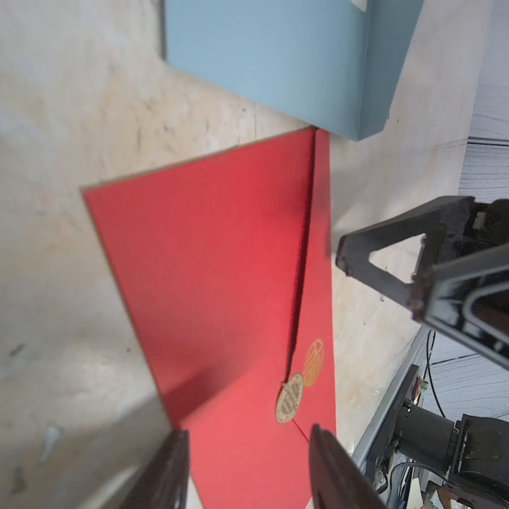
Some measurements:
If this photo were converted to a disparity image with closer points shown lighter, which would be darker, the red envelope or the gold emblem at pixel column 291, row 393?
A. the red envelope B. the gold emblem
B
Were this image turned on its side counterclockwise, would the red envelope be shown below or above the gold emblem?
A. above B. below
B
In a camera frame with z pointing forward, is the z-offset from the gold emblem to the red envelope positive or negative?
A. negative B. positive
A
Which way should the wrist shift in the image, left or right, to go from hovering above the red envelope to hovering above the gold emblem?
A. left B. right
B
